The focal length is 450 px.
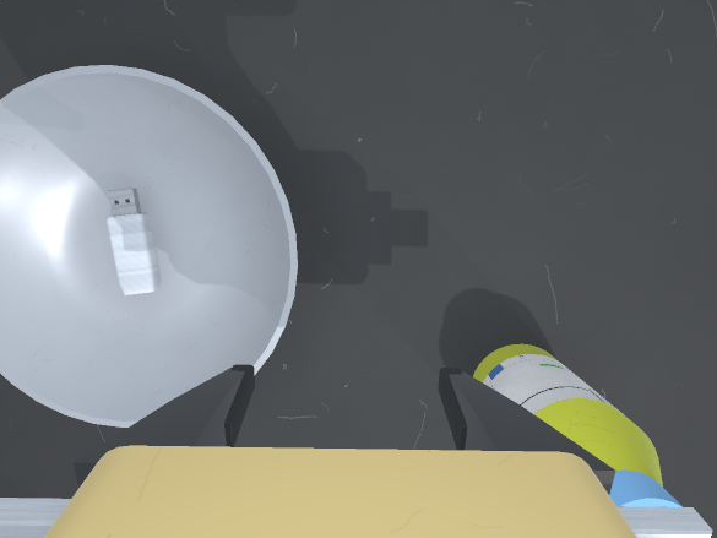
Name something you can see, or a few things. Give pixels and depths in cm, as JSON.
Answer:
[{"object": "bowl", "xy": [63, 251], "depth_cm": 21.8}, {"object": "USB stick", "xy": [131, 243], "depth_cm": 20.8}]

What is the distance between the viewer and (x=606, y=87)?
0.209m

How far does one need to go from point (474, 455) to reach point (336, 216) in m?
0.160

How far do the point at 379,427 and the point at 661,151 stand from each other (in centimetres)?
19.1

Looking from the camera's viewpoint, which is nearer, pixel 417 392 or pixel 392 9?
pixel 392 9

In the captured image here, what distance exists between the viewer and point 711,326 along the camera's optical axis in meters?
0.225

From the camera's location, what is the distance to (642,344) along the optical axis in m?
0.227

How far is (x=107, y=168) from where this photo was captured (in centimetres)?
21.2

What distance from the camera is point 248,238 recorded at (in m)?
0.213

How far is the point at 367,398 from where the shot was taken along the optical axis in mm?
233

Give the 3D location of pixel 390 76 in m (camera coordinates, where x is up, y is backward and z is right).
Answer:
(0.089, -0.209, 0.015)

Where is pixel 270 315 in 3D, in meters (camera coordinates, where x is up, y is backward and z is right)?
(-0.021, -0.200, -0.039)

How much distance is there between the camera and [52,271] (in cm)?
21.6

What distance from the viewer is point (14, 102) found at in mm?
179

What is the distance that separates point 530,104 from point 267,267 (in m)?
0.143

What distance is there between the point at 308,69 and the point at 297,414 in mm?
171
